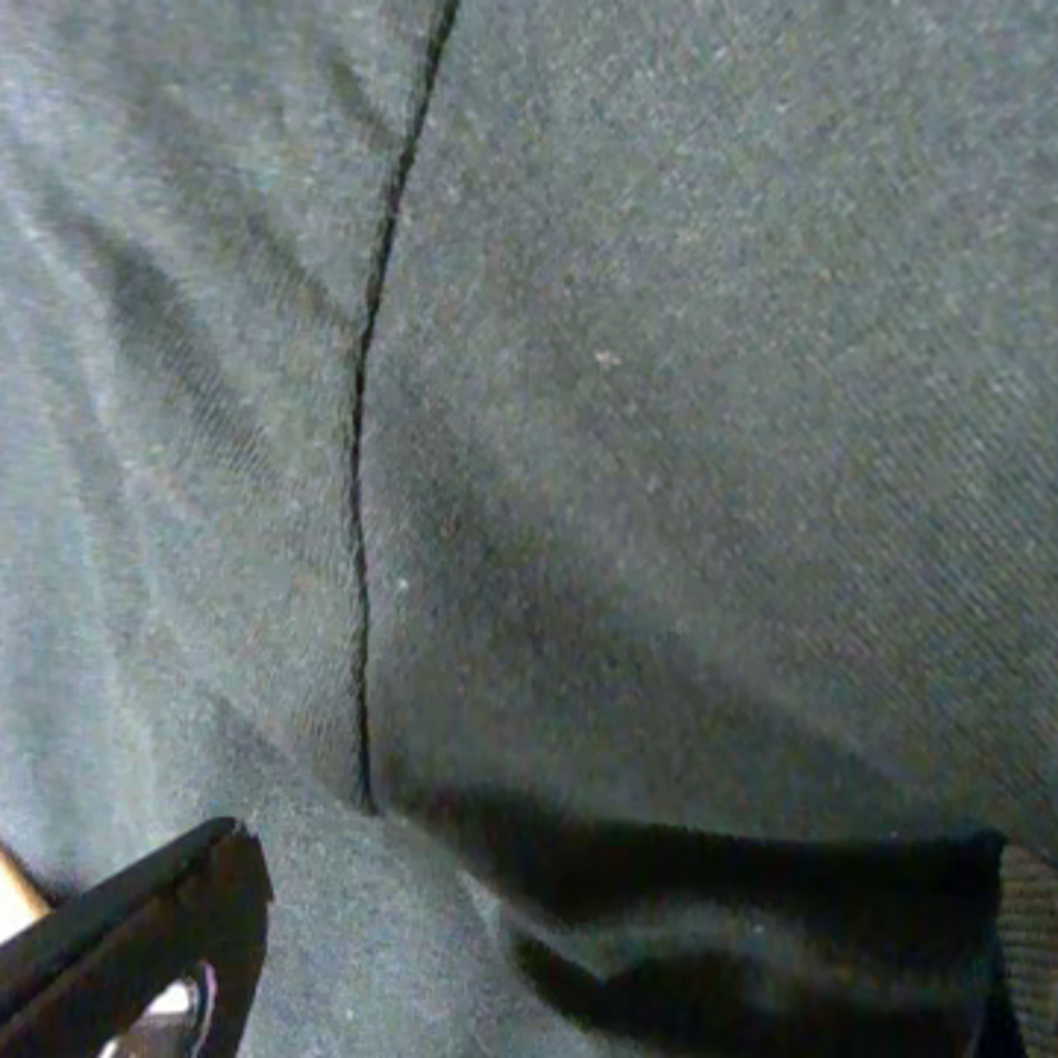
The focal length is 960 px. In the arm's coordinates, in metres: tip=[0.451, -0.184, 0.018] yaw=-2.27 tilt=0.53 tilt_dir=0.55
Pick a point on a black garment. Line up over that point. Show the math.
Black garment: at (724, 451)
Spot straight below the gripper: (680, 823)
Offset right in the picture: about 0.005 m
Offset up in the picture: about 0.042 m
Picture right, in the arm's axes = (cos(yaw), sin(yaw)) = (cos(-2.27), sin(-2.27)) = (-0.644, -0.765)
Picture up, in the arm's axes = (-sin(yaw), cos(yaw)) = (0.765, -0.644)
Move = offset right * picture right + offset up * picture up = 0.005 * (-0.644, -0.765) + 0.042 * (0.765, -0.644) = (0.029, -0.031) m
New position = tip + move = (0.451, -0.184) + (0.029, -0.031) = (0.480, -0.215) m
Length of the move = sqrt(0.029^2 + (-0.031)^2) = 0.042 m
Lined up to begin with (within 0.02 m)? 0.042 >= 0.02, so no
